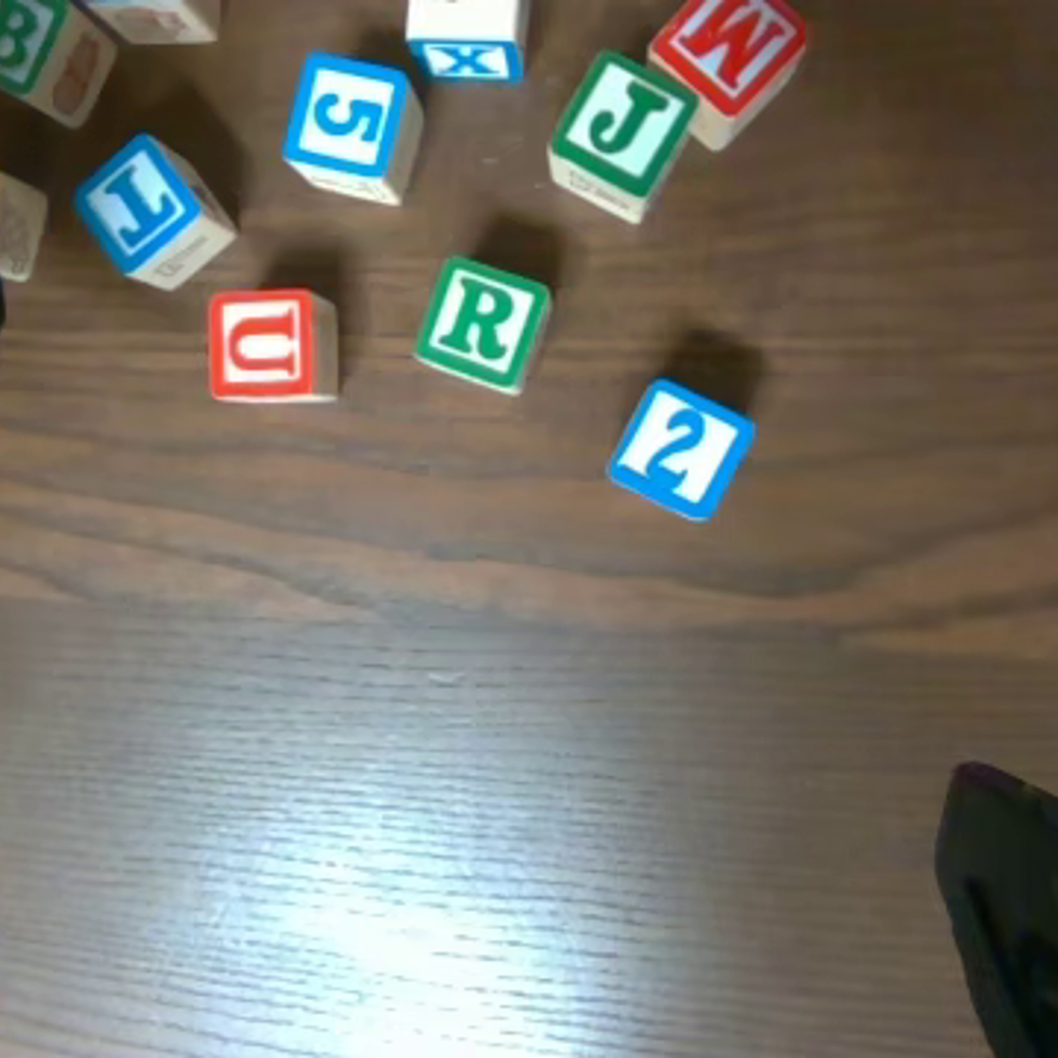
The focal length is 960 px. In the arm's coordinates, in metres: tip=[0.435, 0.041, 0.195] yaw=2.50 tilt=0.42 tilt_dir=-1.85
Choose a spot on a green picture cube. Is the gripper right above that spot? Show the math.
Green picture cube: pixel (483, 327)
Going straight down, the gripper lands at: (528, 615)
Gap right in the image ≈ -0.011 m
Gap up in the image ≈ 0.083 m
Image right, in the arm's axes = (cos(yaw), sin(yaw)) = (cos(2.50), sin(2.50)) = (-0.801, 0.598)
Image up, in the arm's axes = (-sin(yaw), cos(yaw)) = (-0.598, -0.801)
Move = gap right × image right + gap up × image up = -0.011 × (-0.801, 0.598) + 0.083 × (-0.598, -0.801) = (-0.041, -0.073) m
Goal = tip + move = (0.435, 0.041) + (-0.041, -0.073) = (0.394, -0.032) m
Distance to move = √((-0.041)² + (-0.073)²) = 0.084 m
Lined up (within 0.02 m)? 0.084 ≥ 0.02, so no
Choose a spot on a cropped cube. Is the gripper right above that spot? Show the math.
Cropped cube: pixel (166, 230)
Going straight down, the gripper lands at: (528, 615)
Gap right in the image ≈ -0.102 m
Gap up in the image ≈ 0.113 m
Image right, in the arm's axes = (cos(yaw), sin(yaw)) = (cos(2.50), sin(2.50)) = (-0.801, 0.598)
Image up, in the arm's axes = (-sin(yaw), cos(yaw)) = (-0.598, -0.801)
Move = gap right × image right + gap up × image up = -0.102 × (-0.801, 0.598) + 0.113 × (-0.598, -0.801) = (0.014, -0.152) m
Goal = tip + move = (0.435, 0.041) + (0.014, -0.152) = (0.449, -0.111) m
Distance to move = √(0.014² + (-0.152)²) = 0.153 m
Lined up (within 0.02 m)? 0.153 ≥ 0.02, so no
